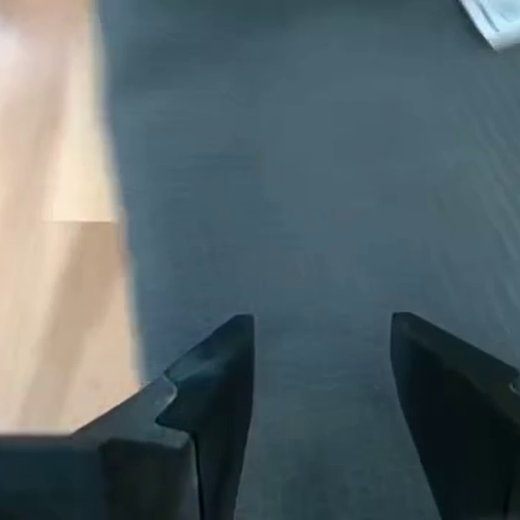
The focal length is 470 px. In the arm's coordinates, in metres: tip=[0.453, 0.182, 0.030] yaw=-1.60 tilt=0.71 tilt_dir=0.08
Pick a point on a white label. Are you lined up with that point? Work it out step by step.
White label: pixel (510, 20)
Going straight down, the gripper lands at: (324, 358)
Gap right in the image ≈ 0.072 m
Gap up in the image ≈ 0.122 m
Image right, in the arm's axes = (cos(yaw), sin(yaw)) = (cos(-1.60), sin(-1.60)) = (-0.029, -1.000)
Image up, in the arm's axes = (-sin(yaw), cos(yaw)) = (1.000, -0.029)
Move = gap right * image right + gap up * image up = 0.072 * (-0.029, -1.000) + 0.122 * (1.000, -0.029) = (0.120, -0.076) m
New position = tip + move = (0.453, 0.182) + (0.120, -0.076) = (0.573, 0.106) m
Length of the move = sqrt(0.120^2 + (-0.076)^2) = 0.142 m
Lined up (within 0.02 m)? 0.142 >= 0.02, so no
